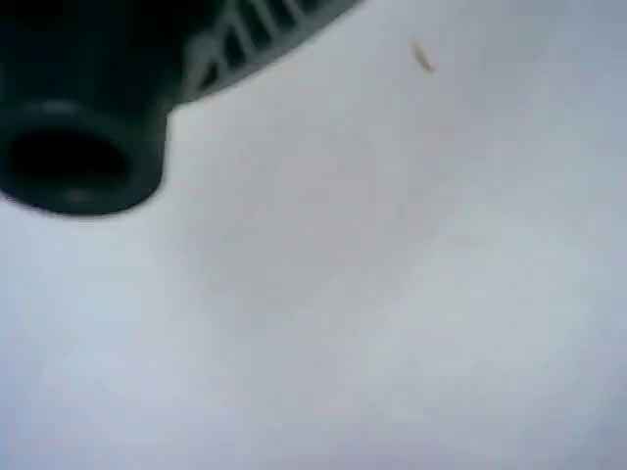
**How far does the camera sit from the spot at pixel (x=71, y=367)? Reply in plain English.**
8.3 inches, roughly.

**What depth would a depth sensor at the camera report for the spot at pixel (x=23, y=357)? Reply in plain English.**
Approximately 8.2 inches.

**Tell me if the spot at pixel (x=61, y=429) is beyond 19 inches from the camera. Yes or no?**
No

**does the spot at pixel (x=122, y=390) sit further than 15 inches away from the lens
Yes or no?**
No

